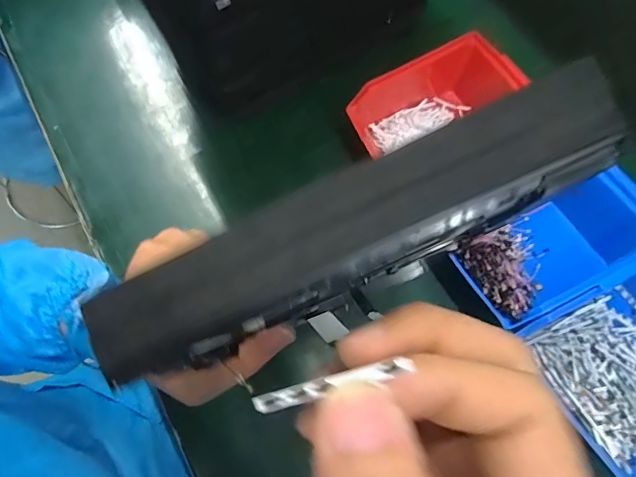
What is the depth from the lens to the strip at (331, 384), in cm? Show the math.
Edge pixels: (253, 407), (413, 362)
Real span across the view ≈ 3.9 cm
Span in pixels = √((413 − 253)² + (407 − 362)²) = 166 px
Focal length ≈ 440 px
Depth = focal length × real span ÷ span in pixels = 440 × 3.9 ÷ 166 = 10.3 cm
